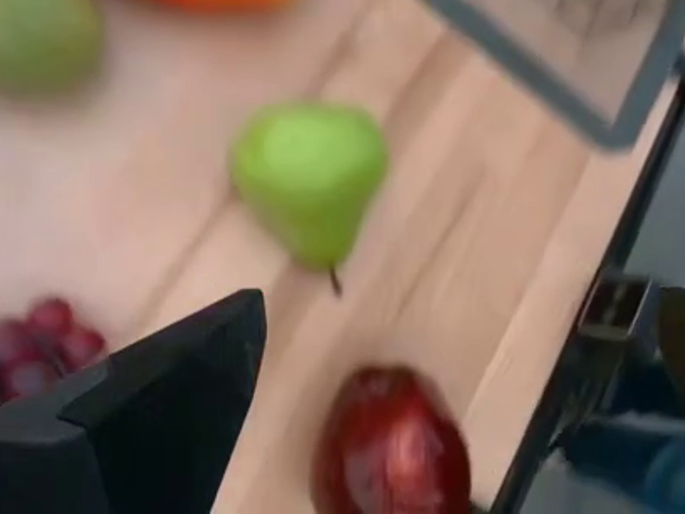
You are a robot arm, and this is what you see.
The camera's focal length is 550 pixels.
> are my fingertips left of the red apple? True or false?
false
> Will moving the gripper forward by 1.8 inches undershoot the red apple at the fingertips? True or false?
true
